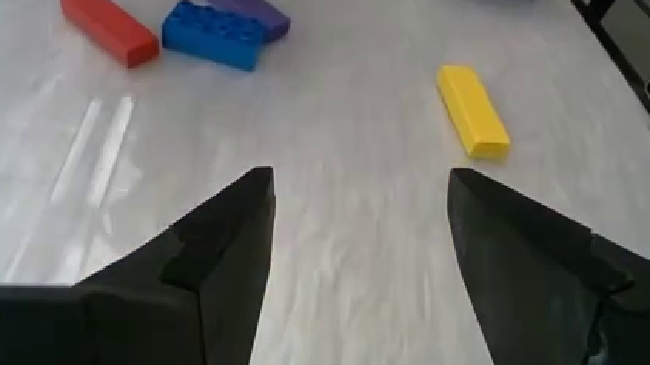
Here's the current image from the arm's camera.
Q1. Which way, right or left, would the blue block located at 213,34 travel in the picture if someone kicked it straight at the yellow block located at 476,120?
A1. right

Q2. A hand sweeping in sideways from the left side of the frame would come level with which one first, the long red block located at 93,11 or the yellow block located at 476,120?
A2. the long red block

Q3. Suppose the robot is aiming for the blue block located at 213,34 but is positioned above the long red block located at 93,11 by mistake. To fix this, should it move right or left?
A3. right

